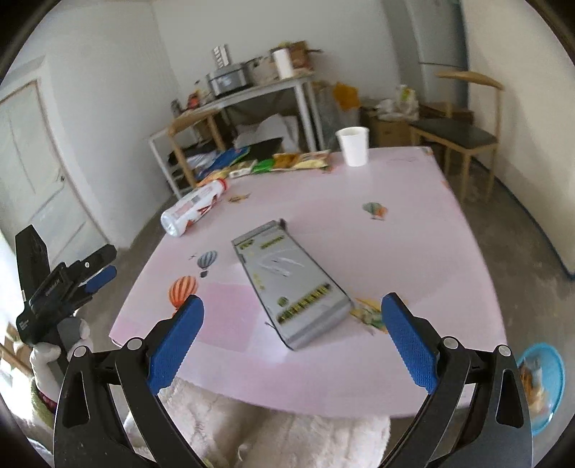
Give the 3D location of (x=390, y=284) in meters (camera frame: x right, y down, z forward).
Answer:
(0.113, 0.056, 0.237)

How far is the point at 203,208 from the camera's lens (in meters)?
0.475

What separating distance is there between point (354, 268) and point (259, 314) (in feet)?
0.431

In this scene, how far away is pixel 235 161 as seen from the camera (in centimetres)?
89.1

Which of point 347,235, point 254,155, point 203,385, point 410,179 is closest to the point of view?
point 203,385

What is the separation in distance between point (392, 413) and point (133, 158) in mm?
2456

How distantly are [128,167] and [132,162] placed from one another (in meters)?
0.081

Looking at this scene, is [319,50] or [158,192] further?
[158,192]

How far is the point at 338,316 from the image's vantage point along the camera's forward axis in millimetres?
212

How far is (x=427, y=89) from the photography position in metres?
1.227

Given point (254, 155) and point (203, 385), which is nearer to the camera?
point (203, 385)

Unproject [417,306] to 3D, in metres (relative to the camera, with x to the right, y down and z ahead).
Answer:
(0.135, 0.075, 0.206)

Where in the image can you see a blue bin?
(546, 382)

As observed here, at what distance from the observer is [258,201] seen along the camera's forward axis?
46.9 cm

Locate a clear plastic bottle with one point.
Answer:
[194,208]

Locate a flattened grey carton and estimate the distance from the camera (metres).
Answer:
[291, 284], 0.244 metres

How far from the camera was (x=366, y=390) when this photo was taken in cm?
15.7

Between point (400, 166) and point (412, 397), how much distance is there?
1.489ft

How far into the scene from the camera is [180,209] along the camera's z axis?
1.397 ft

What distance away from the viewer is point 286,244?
0.984 feet

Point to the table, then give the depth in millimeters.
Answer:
(413, 252), 263 millimeters

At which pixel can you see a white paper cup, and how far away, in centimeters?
[354,145], 44.2 centimeters
